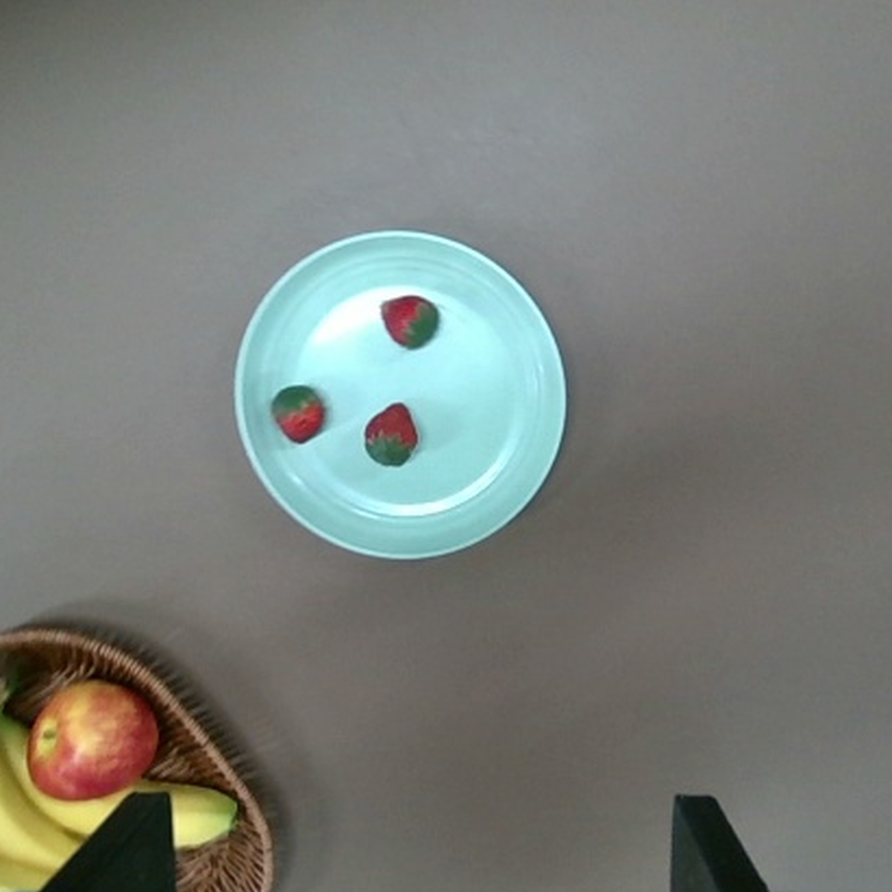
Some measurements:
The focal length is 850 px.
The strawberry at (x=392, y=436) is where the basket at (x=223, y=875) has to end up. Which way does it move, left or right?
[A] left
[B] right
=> [B] right
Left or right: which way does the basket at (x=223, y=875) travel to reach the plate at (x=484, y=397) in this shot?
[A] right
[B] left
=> [A] right
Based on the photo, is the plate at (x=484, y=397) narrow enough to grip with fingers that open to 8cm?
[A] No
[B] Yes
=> [A] No
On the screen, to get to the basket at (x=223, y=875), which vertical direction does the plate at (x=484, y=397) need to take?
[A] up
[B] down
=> [B] down
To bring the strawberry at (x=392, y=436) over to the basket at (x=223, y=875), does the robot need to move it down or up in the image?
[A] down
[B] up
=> [A] down
